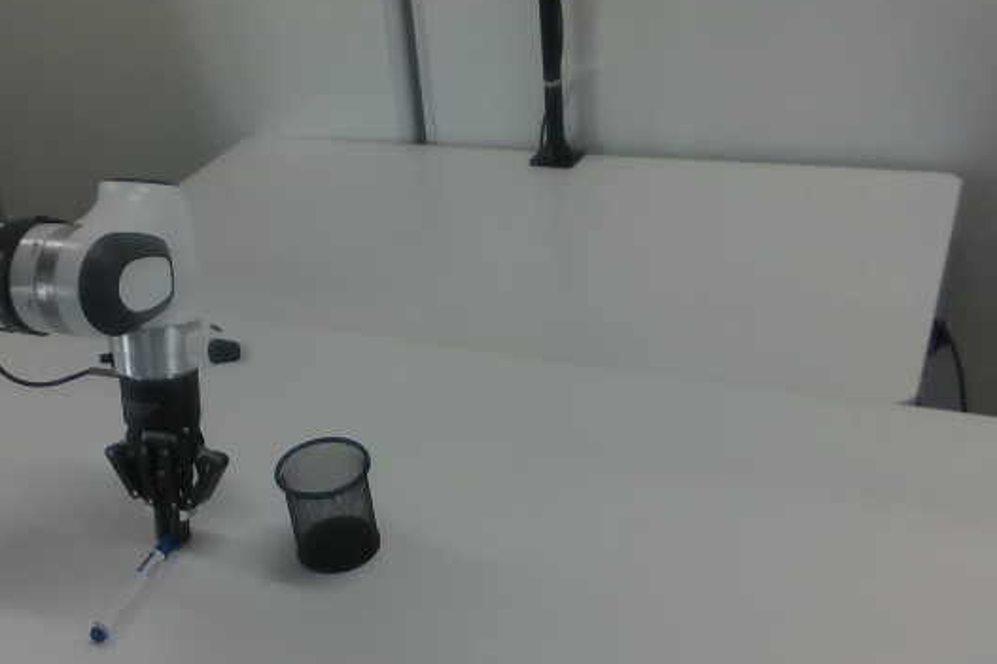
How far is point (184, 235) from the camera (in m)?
1.056
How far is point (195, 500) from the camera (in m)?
1.117
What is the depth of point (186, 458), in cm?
110.9
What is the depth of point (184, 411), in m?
1.093
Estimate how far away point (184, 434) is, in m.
1.104
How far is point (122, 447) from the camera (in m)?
1.149
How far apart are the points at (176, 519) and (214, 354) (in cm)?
17.4
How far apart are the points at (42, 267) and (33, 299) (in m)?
0.030
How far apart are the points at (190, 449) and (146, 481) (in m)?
0.064
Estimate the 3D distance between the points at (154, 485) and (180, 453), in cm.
5.0
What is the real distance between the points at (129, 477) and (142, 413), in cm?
9.4
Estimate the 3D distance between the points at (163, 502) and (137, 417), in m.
0.109
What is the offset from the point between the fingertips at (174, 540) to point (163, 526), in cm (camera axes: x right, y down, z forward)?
-1.0, -1.4, -0.8
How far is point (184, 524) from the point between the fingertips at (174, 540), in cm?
3.0
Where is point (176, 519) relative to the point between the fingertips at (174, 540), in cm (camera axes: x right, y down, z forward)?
0.6, -2.3, -2.3
